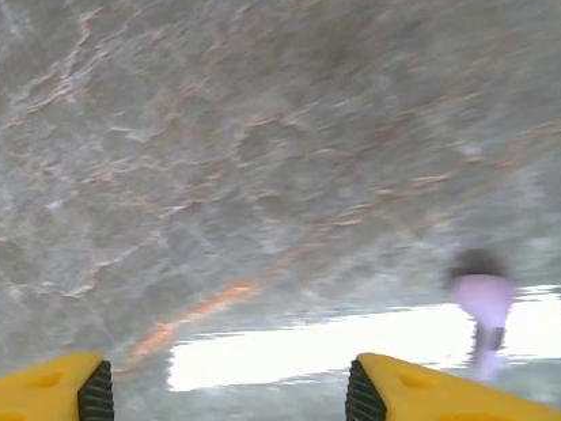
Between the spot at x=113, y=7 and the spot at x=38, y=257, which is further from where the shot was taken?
spot at x=38, y=257
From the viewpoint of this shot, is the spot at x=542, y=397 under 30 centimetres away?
yes
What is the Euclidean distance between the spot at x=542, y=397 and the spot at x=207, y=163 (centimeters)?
12
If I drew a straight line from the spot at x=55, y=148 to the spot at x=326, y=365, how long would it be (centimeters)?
11
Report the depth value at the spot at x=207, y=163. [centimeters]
16
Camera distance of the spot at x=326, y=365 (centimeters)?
17
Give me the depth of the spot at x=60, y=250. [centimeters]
18
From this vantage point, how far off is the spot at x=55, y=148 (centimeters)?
17
